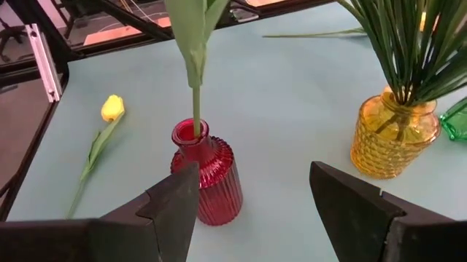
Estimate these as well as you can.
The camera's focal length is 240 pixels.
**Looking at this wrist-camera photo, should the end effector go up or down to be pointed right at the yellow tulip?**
Up

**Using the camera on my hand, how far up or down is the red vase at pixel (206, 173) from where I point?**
Down: 1.8 inches

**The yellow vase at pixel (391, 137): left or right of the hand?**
Right

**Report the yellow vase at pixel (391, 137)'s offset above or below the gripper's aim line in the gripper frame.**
Down: 1.1 inches

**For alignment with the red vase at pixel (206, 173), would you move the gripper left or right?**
Left

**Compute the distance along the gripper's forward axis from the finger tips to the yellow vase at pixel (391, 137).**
4.4 inches

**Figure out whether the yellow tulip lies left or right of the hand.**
Left

